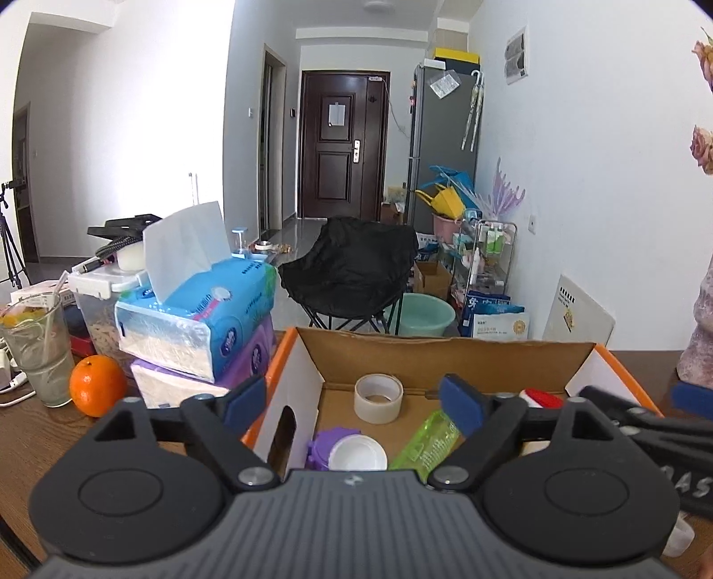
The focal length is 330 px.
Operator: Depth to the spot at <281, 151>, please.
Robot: 3.53 m
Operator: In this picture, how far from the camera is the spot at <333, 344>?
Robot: 0.31 m
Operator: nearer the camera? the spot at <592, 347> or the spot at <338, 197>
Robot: the spot at <592, 347>
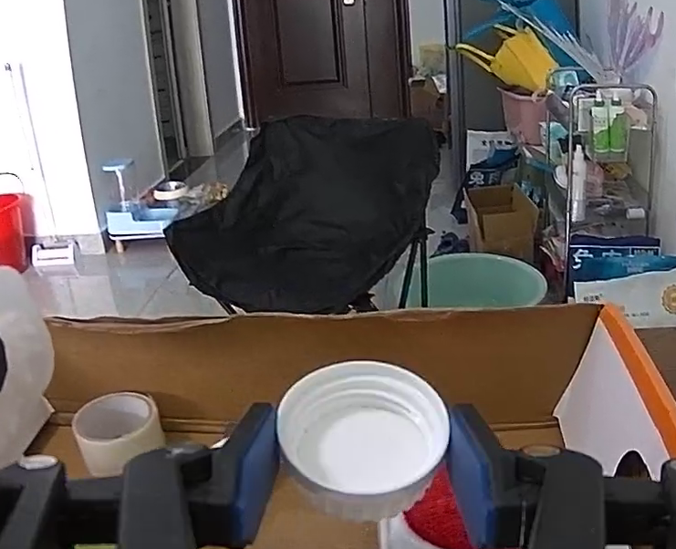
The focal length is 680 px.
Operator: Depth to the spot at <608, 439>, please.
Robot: 0.26 m
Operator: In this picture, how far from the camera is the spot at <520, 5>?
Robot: 2.30 m
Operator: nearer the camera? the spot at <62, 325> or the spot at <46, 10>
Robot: the spot at <62, 325>
